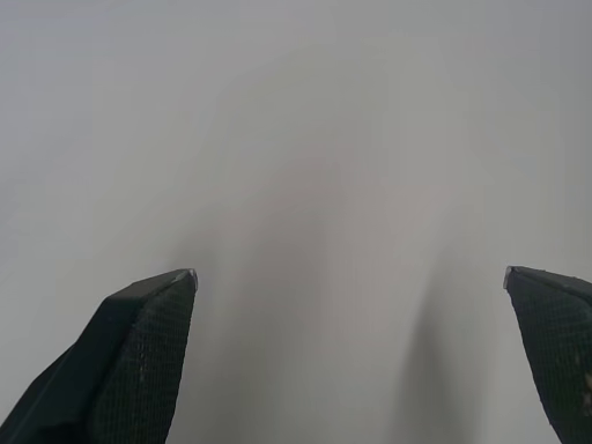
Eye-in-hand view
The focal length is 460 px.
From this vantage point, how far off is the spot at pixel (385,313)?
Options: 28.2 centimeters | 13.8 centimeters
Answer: 13.8 centimeters
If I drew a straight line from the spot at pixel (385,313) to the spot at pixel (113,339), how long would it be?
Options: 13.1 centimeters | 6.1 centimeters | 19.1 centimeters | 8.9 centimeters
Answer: 8.9 centimeters
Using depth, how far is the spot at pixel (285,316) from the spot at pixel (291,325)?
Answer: 0.3 centimeters
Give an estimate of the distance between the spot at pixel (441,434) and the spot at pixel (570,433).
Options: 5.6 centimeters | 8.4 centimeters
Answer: 5.6 centimeters
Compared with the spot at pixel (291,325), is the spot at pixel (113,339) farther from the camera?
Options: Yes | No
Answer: No
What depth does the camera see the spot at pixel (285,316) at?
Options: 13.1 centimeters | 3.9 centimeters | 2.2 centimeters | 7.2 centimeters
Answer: 13.1 centimeters
